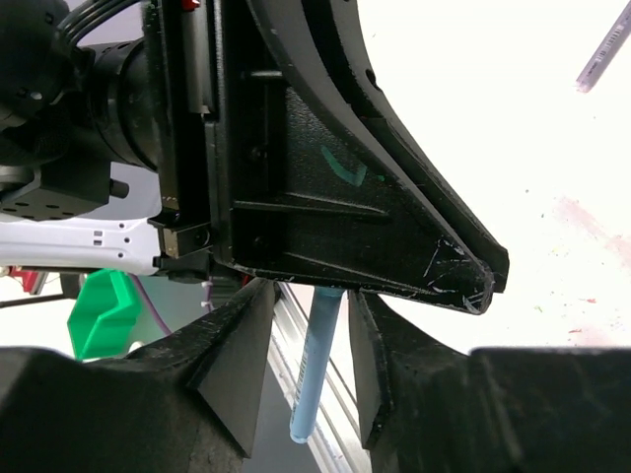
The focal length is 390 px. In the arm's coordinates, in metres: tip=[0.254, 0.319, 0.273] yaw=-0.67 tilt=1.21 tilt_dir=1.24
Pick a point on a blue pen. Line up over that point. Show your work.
Blue pen: pixel (327, 298)
Where the gripper would land: (309, 282)
Error right in the image ≈ 0.009 m
Error up in the image ≈ -0.006 m
Image right, in the arm's axes = (cos(yaw), sin(yaw)) = (cos(-0.67), sin(-0.67)) = (0.784, -0.621)
Image up, in the arm's axes = (-sin(yaw), cos(yaw)) = (0.621, 0.784)
Move = error right · image right + error up · image up = 0.009 · (0.784, -0.621) + (-0.006) · (0.621, 0.784) = (0.003, -0.010) m
Goal = tip + move = (0.254, 0.319) + (0.003, -0.010) = (0.257, 0.309) m
Distance to move = √(0.003² + (-0.010)²) = 0.010 m
Lined up before moving (within 0.02 m)? 0.010 < 0.02, so yes
